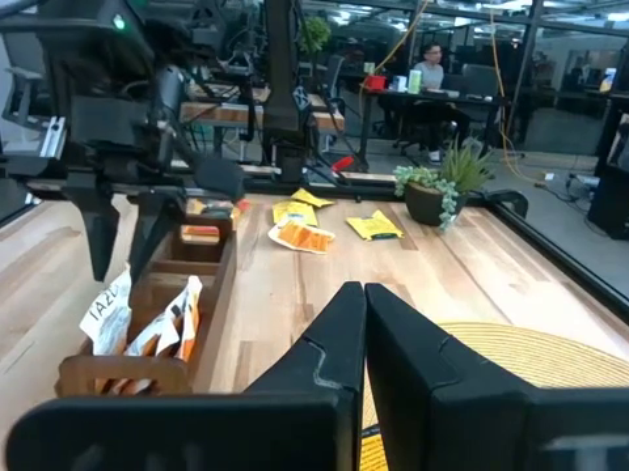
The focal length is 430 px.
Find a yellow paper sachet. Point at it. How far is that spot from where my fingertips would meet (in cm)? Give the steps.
Where the fingertips would meet: at (372, 307), depth ≈ 10.9 cm
Yellow paper sachet: at (294, 209), depth ≈ 67.1 cm
Ahead = object depth − fingertip depth = 67.1 − 10.9 = 56.2 cm
Right of the fingertips ≈ -6.7 cm
Down from the fingertips ≈ -5.7 cm
Straight-line distance = √(ahead² + right² + down²) = √(56.2² + (-6.7)² + (-5.7)²) = 56.9 cm
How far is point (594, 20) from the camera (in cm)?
412.0
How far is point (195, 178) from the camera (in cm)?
34.6
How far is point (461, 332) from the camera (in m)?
0.416
